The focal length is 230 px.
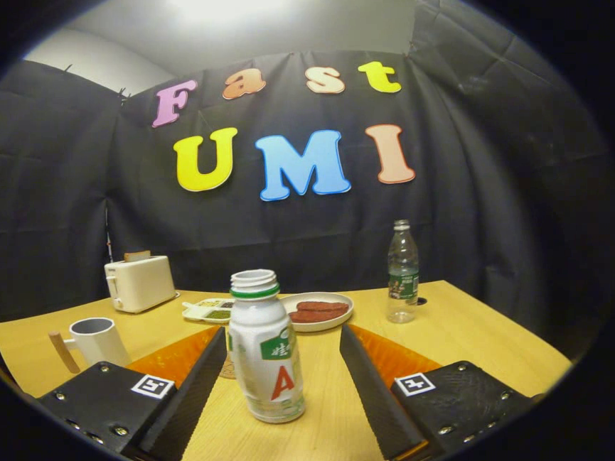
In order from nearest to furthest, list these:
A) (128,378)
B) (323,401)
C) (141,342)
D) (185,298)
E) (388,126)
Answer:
(128,378) < (323,401) < (141,342) < (185,298) < (388,126)

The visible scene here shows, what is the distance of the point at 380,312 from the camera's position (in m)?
0.494

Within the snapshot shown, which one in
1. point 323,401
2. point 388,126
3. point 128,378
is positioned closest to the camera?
point 128,378

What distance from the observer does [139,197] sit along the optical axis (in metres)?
0.986

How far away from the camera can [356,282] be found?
883mm

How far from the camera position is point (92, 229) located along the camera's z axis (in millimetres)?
896

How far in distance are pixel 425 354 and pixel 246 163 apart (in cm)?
94.7

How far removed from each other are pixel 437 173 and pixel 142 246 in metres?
1.443

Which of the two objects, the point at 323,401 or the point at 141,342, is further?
the point at 141,342

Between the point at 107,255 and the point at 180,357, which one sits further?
the point at 107,255

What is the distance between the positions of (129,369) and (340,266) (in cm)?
85.4

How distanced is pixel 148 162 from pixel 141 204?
268mm

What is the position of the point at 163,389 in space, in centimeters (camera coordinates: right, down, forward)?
(-5.1, 6.8, 5.3)

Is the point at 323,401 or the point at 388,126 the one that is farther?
the point at 388,126

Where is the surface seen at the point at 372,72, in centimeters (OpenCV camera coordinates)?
(35.3, -90.8, 87.6)

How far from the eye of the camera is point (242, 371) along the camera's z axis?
0.468 feet

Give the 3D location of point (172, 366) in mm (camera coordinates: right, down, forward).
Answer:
(-62, 74, 78)

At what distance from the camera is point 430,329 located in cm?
35.0

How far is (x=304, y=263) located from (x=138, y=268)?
60.1cm

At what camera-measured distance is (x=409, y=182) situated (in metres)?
0.865

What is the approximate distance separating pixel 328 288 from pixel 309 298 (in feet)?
1.083

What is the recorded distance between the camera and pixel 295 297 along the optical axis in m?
0.584

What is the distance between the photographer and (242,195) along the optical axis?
921mm
